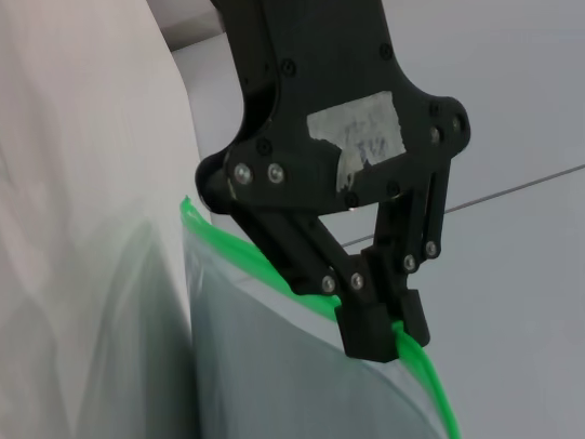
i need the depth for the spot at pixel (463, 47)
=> 71.0 cm.
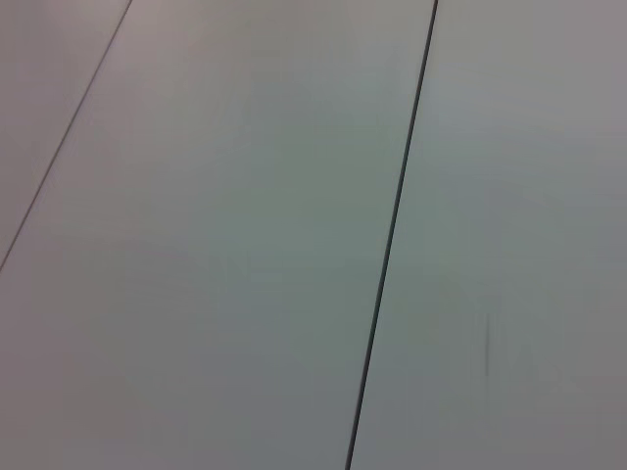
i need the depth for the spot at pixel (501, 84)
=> 58.4 cm.
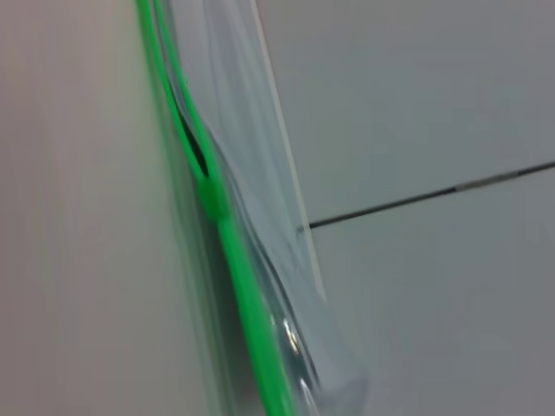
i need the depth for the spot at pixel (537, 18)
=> 45.1 cm.
